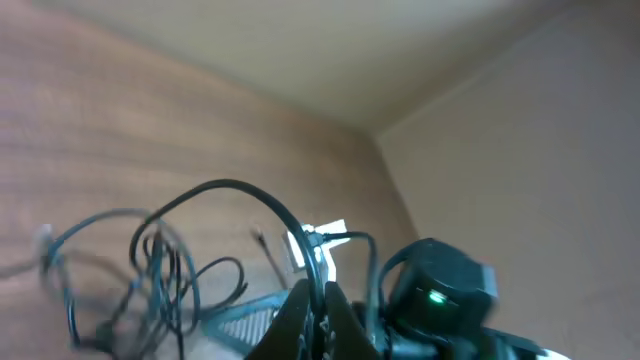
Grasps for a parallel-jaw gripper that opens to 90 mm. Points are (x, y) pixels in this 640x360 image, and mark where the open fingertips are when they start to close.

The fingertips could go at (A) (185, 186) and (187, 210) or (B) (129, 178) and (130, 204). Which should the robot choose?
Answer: A

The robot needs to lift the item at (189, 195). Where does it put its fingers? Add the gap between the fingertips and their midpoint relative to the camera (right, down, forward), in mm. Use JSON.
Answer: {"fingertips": [[183, 187], [194, 207]], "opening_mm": 31, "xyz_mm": [-181, 23, 444]}

